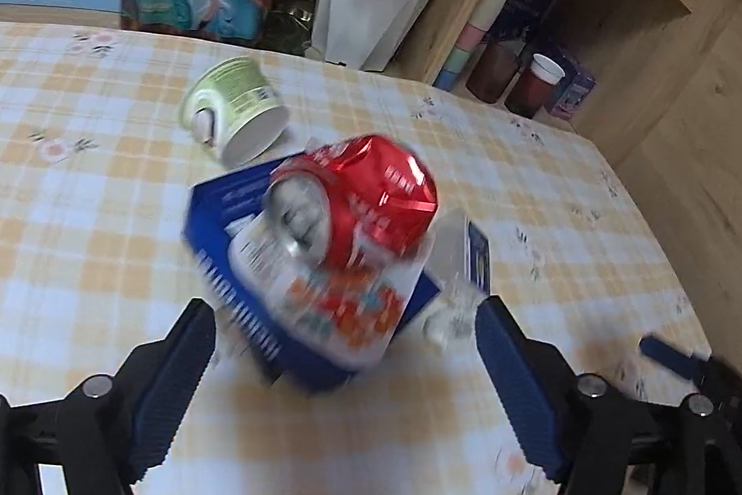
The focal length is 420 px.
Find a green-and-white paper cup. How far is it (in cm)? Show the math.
Location: (237, 109)
Opposite edges: (203, 144), (267, 80)
Size in pixels = √((267 − 203)² + (144 − 80)²) = 91 px
Real size ≈ 7.1 cm
Distance from the camera = focal length × real size ÷ size in pixels = 420 × 7.1 ÷ 91 = 32.8 cm
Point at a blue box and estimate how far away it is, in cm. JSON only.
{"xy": [237, 269], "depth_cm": 22.0}
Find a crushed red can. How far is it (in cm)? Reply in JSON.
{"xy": [366, 208], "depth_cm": 23.5}
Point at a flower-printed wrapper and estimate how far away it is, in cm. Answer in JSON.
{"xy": [346, 310], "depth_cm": 23.7}
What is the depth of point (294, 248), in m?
0.25
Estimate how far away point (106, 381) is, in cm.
7.0
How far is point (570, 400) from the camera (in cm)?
6.9
